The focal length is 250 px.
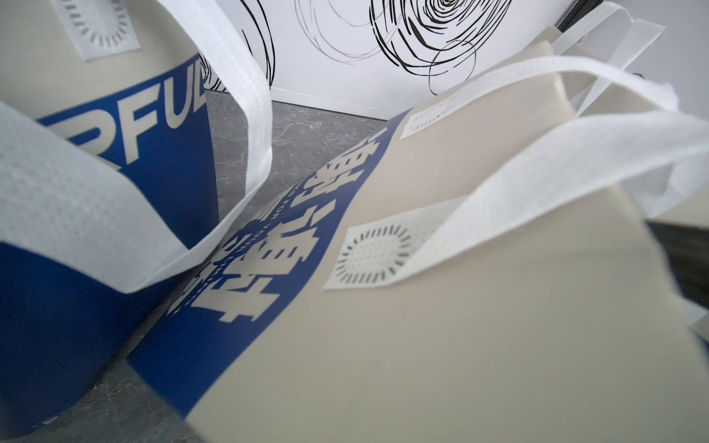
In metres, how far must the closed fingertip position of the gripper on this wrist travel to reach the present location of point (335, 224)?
0.05

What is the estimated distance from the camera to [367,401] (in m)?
0.05

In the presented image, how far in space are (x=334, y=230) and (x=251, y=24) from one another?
478mm

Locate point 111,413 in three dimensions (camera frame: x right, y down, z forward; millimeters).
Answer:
(-180, 133, 185)

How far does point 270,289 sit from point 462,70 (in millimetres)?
689

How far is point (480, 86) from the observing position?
0.11 metres

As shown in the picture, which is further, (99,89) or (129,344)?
(129,344)

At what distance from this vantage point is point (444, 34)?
522mm

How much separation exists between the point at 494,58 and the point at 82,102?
0.75 meters

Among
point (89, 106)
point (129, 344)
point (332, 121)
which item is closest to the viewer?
point (89, 106)

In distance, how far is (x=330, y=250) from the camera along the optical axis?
0.301ft

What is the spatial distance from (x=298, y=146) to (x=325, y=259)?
14.83 inches

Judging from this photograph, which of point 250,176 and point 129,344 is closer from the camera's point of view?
point 250,176

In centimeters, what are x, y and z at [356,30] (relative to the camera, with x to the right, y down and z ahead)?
(1.0, -34.4, 47.0)

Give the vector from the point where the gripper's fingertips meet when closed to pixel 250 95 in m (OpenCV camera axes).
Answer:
(-0.045, -0.103, 0.013)

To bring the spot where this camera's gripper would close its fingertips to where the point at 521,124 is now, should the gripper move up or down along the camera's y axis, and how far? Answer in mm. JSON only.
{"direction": "up", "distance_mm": 78}

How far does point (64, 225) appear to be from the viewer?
0.06 meters

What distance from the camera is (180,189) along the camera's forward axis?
172mm

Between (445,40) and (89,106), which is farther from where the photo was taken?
(445,40)

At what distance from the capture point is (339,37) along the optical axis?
18.55 inches

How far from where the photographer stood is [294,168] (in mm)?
396

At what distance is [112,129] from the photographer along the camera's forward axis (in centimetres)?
11.4

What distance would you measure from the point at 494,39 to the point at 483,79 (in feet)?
2.01

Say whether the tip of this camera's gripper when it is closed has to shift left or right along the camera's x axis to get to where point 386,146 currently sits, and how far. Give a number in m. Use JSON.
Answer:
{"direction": "right", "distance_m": 0.021}

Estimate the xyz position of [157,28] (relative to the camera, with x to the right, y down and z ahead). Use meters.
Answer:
(-0.092, -0.087, 0.117)

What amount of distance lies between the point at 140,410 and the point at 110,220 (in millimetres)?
205

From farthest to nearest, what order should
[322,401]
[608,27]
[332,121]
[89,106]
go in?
[332,121] > [608,27] > [89,106] > [322,401]
